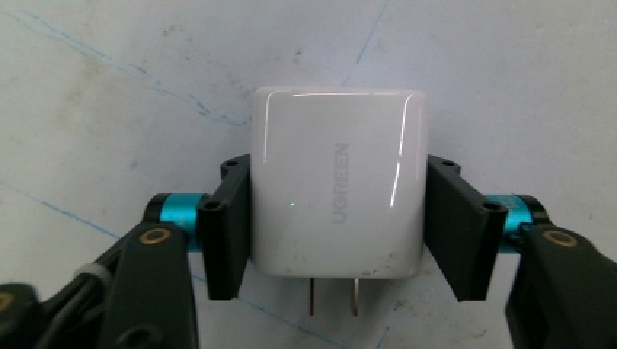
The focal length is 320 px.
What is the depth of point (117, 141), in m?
0.107
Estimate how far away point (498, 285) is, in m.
0.108
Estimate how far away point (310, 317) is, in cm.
11.0
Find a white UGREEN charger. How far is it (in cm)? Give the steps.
Position in the image: (339, 144)
Opposite edges: (336, 276), (340, 88)
Size in the image = sqrt((340 - 336)^2 + (276 - 88)^2) = 188 px
True size: about 4.4 cm
Distance = focal length * true size / size in the image = 320 * 4.4 / 188 = 7.5 cm
